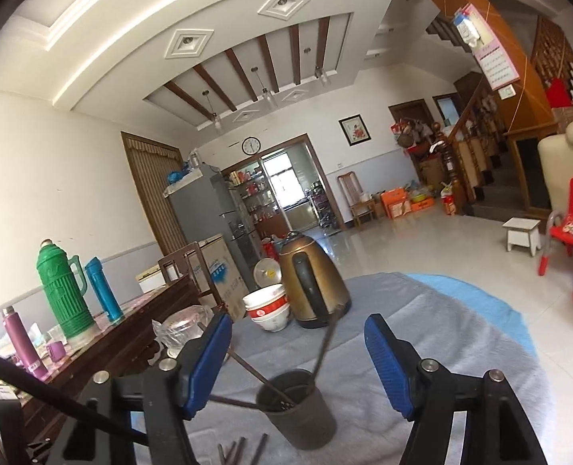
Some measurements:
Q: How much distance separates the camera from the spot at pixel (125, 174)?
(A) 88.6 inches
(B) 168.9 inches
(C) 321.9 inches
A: (A)
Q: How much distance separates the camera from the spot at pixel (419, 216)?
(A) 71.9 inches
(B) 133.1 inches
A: (B)
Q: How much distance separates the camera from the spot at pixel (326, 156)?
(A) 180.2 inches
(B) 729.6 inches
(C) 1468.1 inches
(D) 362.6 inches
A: (A)
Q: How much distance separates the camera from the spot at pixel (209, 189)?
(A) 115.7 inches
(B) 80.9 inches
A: (A)
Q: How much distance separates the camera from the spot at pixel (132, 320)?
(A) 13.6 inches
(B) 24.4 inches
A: (B)
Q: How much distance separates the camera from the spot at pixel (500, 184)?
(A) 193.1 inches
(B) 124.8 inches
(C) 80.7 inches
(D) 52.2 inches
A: (C)
